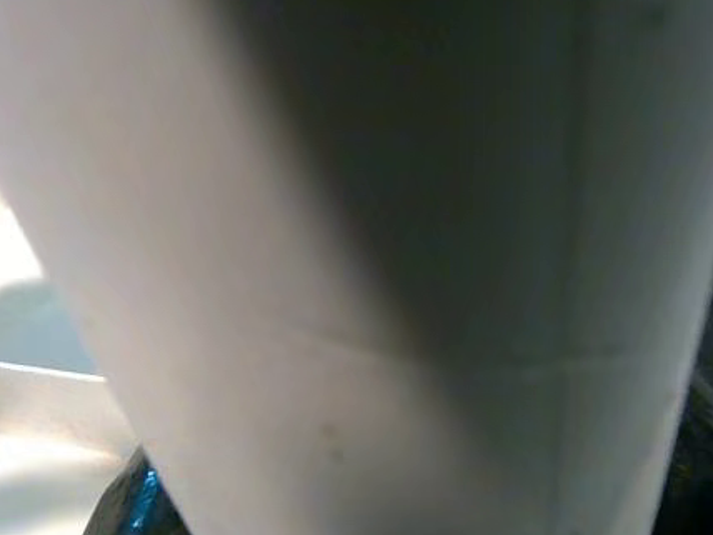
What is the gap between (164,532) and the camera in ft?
0.201

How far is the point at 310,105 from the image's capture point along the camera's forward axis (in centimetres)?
4.0

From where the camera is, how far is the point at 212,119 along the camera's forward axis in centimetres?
4.0

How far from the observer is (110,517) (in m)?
0.064

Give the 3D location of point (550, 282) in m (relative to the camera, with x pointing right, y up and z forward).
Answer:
(0.013, -0.001, 0.045)

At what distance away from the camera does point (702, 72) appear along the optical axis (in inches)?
1.77

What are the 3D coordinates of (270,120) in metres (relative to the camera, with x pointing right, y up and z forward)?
(-0.005, 0.009, 0.040)

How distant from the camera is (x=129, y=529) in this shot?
0.061 meters

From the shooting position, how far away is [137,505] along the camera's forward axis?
0.206ft

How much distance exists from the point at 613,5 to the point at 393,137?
0.048 ft

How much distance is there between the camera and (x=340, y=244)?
44 millimetres

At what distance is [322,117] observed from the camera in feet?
0.132

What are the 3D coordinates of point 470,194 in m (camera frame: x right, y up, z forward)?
(0.007, 0.005, 0.042)

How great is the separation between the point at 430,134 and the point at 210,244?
0.016 meters

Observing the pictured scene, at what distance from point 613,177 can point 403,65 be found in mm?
16

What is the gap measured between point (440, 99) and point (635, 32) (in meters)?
0.012
